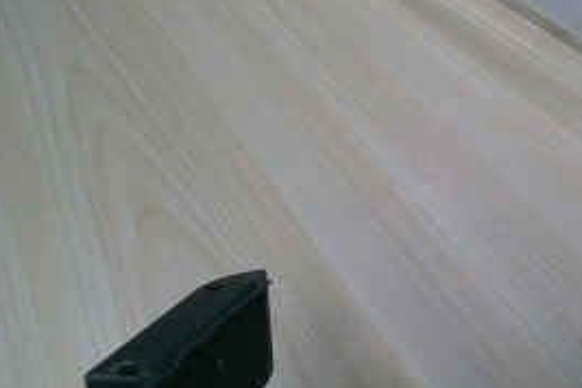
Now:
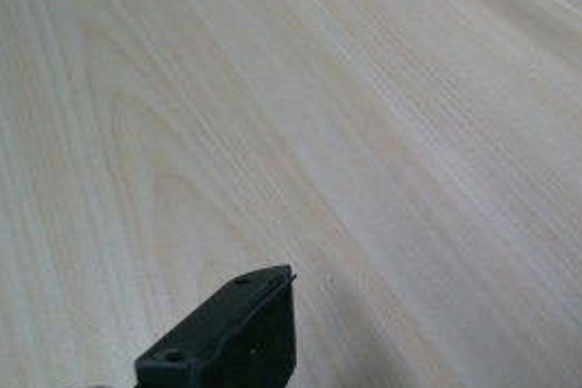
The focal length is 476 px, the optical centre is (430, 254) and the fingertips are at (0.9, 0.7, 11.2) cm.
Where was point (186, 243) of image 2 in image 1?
[168, 277]
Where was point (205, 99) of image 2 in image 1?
[189, 136]
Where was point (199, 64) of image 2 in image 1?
[183, 103]
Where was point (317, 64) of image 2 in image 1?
[298, 103]
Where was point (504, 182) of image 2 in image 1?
[478, 215]
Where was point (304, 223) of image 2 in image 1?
[285, 256]
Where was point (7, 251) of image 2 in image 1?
out of view
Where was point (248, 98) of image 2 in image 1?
[230, 136]
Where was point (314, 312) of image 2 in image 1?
[295, 343]
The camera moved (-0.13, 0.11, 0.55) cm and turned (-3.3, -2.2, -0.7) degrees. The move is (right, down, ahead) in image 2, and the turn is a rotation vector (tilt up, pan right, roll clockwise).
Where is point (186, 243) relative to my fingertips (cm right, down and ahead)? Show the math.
In image 1: (168, 277)
Lens distortion: small
Without the rotation = (168, 277) rotated by (3.3, 2.2, 0.7) degrees = (191, 246)
Shift in x = 191 - 186 = 5 px, too small to triangulate
Depth by eye ≈ 13.2 cm
Right of the camera = (x - centre x) * depth / focal length = (186 - 430) * 13.2 / 476 = -6.8 cm
Down from the camera = (y - centre y) * depth / focal length = (243 - 254) * 13.2 / 476 = -0.3 cm
Offset = (right, down, depth) - fingertips = (-6.8, -0.3, 13.2) - (0.9, 0.7, 11.2) = (-7.7, -1.0, 2.0) cm
Would the fingertips close on that exact spot? no
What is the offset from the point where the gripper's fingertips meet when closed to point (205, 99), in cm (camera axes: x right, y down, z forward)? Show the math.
In image 1: (189, 136)
Lens distortion: small
Without the rotation = (189, 136) rotated by (3.3, 2.2, 0.7) degrees = (209, 106)
Shift in y = 106 - 99 = 7 px, too small to triangulate
Depth by eye ≈ 15.7 cm
Right of the camera = (x - centre x) * depth / focal length = (205 - 430) * 15.7 / 476 = -7.4 cm
Down from the camera = (y - centre y) * depth / focal length = (99 - 254) * 15.7 / 476 = -5.1 cm
Offset = (right, down, depth) - fingertips = (-7.4, -5.1, 15.7) - (0.9, 0.7, 11.2) = (-8.3, -5.8, 4.5) cm
Would the fingertips close on that exact spot? no
